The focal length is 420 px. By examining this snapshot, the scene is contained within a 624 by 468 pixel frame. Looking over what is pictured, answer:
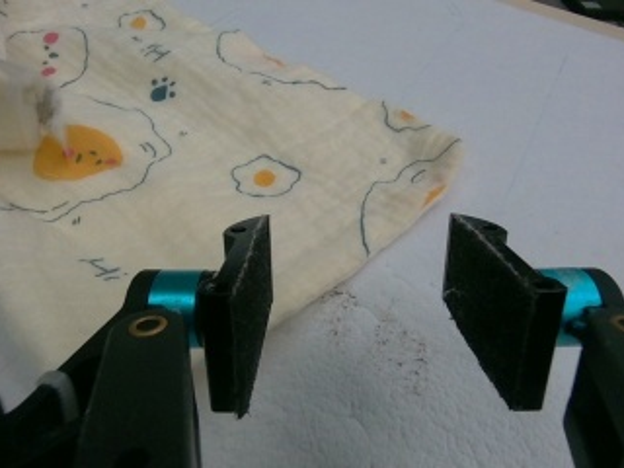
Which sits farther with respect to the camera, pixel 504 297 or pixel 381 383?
pixel 381 383

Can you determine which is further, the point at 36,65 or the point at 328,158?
the point at 36,65

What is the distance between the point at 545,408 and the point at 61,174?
0.674ft

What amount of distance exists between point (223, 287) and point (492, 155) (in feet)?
0.58

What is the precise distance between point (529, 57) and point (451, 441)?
0.810 ft

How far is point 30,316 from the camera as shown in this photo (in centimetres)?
11.5

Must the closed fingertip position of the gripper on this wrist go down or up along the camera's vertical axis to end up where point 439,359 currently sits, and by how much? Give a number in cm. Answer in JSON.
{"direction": "down", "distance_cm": 3.4}

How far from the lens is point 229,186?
186 millimetres

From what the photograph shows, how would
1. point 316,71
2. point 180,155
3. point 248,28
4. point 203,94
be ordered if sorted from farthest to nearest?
1. point 248,28
2. point 316,71
3. point 203,94
4. point 180,155

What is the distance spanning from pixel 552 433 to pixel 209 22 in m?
0.28

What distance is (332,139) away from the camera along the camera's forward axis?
20.9 cm

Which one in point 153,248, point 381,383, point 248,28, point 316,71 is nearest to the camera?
point 381,383

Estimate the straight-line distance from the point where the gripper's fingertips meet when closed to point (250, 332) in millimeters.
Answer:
39

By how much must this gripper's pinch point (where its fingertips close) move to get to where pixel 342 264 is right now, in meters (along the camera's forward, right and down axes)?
(0.052, 0.002, 0.003)

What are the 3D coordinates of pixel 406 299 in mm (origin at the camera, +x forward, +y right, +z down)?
(157, 35, 24)

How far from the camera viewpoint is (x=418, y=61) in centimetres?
25.8

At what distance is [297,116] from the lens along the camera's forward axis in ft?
0.72

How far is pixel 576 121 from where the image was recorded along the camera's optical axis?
230 millimetres

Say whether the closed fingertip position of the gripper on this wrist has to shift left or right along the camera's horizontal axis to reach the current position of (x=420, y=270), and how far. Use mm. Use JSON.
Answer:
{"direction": "right", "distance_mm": 33}

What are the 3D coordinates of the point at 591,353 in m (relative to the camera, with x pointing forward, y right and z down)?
(0.065, 0.044, 0.019)

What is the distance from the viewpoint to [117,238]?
0.540ft

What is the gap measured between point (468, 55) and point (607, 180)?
116 mm

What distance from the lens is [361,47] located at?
0.866 ft

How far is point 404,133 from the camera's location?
0.21 meters

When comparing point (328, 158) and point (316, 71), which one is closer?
point (328, 158)

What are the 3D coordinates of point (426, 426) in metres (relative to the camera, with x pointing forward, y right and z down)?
(0.130, 0.035, 0.059)

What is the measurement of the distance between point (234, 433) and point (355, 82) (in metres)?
0.19
